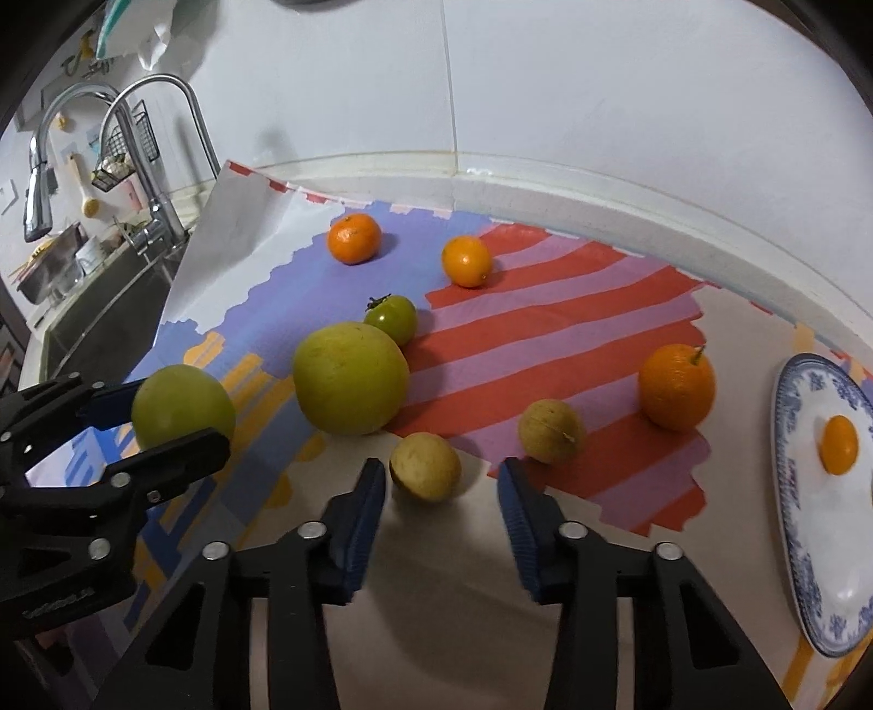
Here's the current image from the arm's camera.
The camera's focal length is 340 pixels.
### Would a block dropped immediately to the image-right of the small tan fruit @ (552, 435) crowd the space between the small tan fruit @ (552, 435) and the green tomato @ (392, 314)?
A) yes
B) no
B) no

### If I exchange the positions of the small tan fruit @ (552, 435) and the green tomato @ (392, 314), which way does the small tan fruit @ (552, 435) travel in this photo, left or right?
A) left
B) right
A) left

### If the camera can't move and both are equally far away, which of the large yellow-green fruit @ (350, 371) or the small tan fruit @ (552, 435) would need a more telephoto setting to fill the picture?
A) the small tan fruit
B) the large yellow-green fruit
A) the small tan fruit

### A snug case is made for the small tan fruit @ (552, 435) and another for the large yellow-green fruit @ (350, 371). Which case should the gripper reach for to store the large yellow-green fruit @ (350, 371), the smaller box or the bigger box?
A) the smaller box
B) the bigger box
B) the bigger box

